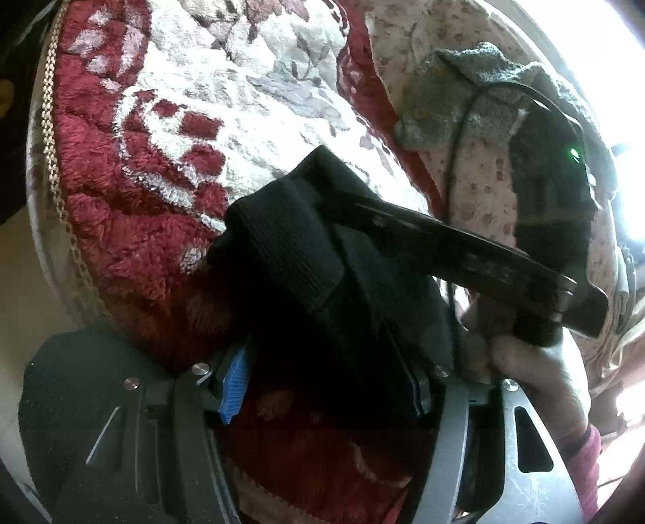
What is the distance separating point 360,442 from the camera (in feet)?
0.429

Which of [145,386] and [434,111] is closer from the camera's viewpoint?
[145,386]

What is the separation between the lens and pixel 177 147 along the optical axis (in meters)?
0.114

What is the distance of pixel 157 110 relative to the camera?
0.114 metres

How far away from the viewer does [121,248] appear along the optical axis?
0.088 m

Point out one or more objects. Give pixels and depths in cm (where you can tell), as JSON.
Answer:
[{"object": "pants", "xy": [306, 258]}, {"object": "grey towel", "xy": [455, 100], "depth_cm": 34.6}]

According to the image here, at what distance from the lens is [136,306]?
0.286 feet

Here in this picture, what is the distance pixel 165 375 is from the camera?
0.089 meters

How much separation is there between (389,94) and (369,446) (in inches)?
21.22

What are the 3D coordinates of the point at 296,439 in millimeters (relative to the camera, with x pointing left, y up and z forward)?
(13, -96, 111)

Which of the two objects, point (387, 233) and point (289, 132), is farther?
point (289, 132)

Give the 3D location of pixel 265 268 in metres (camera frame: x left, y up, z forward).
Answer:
(0.021, -0.002, 0.097)

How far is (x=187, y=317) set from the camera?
0.098 meters

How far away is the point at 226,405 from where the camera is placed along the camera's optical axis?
6.7 cm

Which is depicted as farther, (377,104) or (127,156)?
(377,104)

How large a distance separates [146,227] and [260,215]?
58mm

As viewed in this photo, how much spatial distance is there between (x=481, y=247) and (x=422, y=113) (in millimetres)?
425

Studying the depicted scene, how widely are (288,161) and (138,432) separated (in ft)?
0.573
